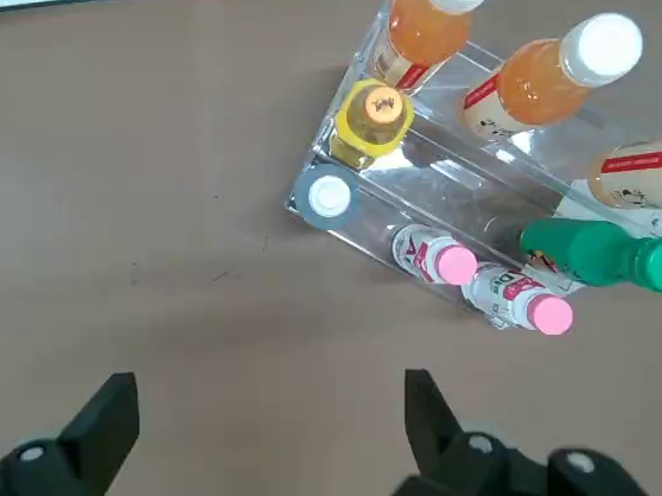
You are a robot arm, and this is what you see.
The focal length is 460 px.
Q1. To get my fingers lined up with the green bottle, which way and how far do I move sideways, in centimeters? No need to be exact.
A1. Right 28 centimetres

Q2. Going 10 centimetres along the direction the fingers point: short of the green bottle still?
A2. Yes

